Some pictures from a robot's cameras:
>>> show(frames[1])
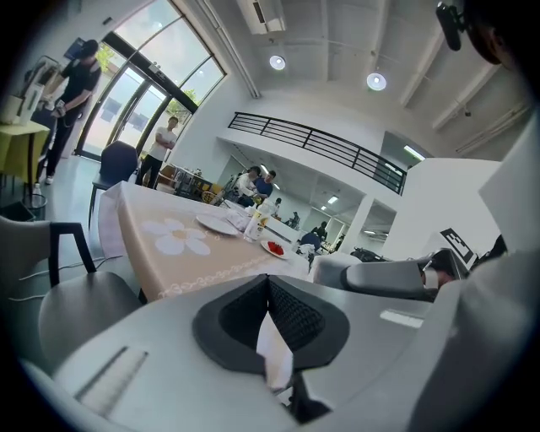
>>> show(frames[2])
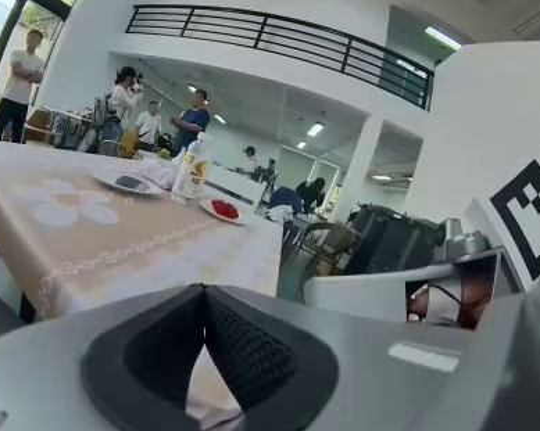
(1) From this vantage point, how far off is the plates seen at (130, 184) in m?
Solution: That's 0.41 meters.
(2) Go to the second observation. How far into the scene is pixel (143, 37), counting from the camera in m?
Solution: I'd estimate 2.81 meters.
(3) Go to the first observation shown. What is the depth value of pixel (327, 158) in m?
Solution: 3.18 meters or so.
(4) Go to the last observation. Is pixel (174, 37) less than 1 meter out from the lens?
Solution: Nope.
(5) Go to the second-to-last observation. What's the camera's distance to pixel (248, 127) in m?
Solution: About 4.03 meters.
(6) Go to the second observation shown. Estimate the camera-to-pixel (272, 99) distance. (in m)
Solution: It's 3.96 meters away.
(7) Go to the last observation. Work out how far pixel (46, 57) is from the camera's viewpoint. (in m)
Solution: Approximately 1.62 meters.
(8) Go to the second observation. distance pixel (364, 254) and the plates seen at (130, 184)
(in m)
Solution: Around 2.45 meters, point to point.
